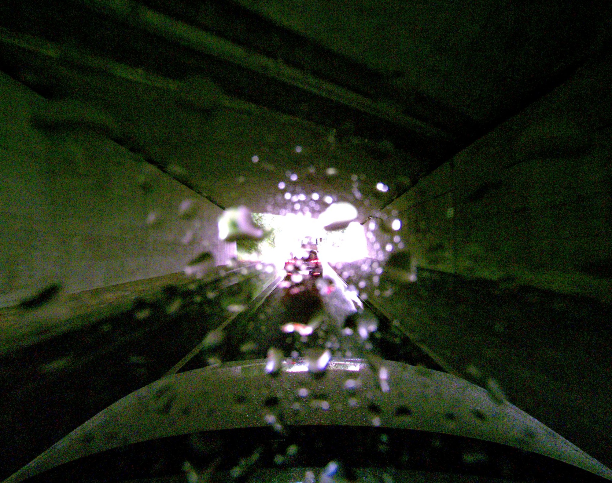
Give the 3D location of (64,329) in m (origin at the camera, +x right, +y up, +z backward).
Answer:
(-4.77, -1.71, -5.76)

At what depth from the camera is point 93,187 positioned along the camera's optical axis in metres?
10.2

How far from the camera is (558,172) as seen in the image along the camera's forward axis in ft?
25.6

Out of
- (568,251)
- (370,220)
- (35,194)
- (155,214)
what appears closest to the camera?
(568,251)

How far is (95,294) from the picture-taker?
938cm

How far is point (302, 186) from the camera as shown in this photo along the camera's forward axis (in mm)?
20162

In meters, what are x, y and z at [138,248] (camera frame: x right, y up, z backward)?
(-7.32, -0.33, -12.83)

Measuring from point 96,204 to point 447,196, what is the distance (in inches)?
572

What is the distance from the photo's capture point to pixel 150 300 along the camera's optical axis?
28.9 ft

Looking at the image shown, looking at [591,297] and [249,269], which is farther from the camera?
[249,269]

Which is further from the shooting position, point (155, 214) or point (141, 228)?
point (155, 214)

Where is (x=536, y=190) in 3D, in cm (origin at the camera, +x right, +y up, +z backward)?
(654, 141, -854)

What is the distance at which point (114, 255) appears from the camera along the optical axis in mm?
11267

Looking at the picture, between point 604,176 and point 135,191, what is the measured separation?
15.3 m

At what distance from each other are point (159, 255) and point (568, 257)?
15645mm

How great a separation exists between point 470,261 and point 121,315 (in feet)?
40.2

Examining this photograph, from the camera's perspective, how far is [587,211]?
23.0 ft

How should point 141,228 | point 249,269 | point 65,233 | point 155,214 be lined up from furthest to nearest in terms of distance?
point 249,269 > point 155,214 > point 141,228 > point 65,233

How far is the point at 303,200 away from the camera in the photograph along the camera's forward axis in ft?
80.0

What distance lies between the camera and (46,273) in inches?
327

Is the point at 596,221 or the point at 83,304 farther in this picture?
the point at 83,304

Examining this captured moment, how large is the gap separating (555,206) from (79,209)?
14.1 meters

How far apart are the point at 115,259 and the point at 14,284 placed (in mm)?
3896
